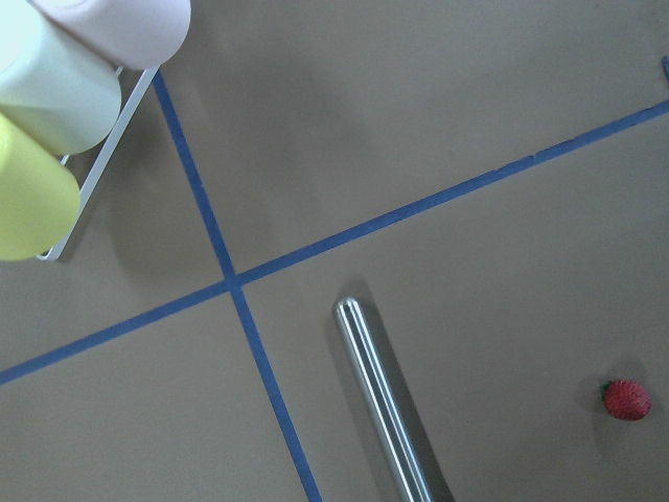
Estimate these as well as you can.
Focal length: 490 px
Prompt: need distance point x=406, y=178 to point x=526, y=18
Answer in m.
Response: 0.174 meters.

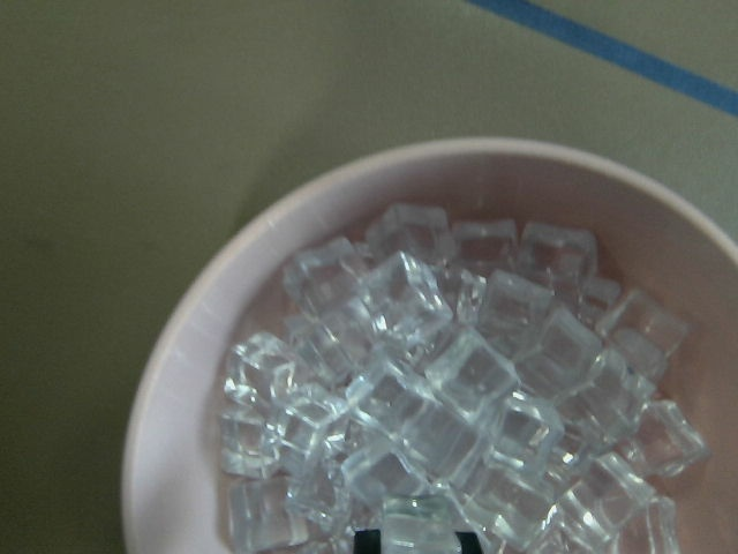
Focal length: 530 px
Prompt: need distance point x=610, y=432 to point x=601, y=133
Answer in m.
Response: 0.132 meters.

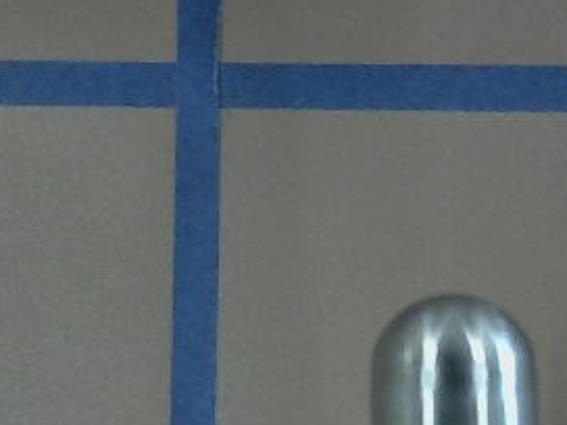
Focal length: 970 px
Prompt: need distance point x=186, y=411 to point x=278, y=159
Answer in m.
Response: 0.057 meters.

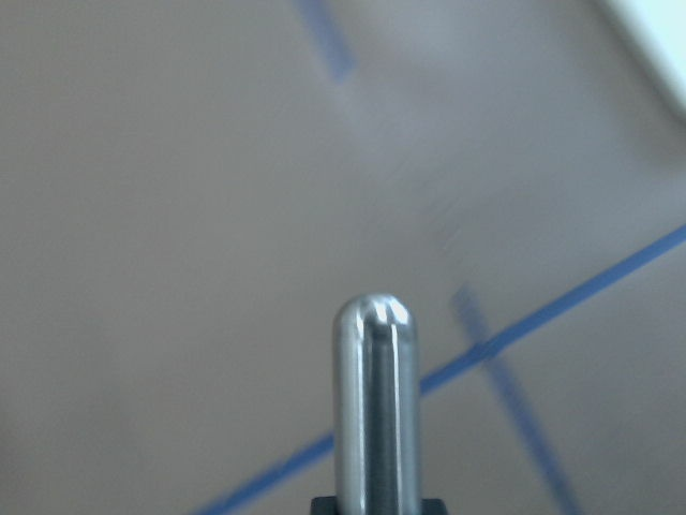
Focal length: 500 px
Prompt: need distance point x=508, y=303 to point x=434, y=174
Answer in m.
Response: 0.088 meters.

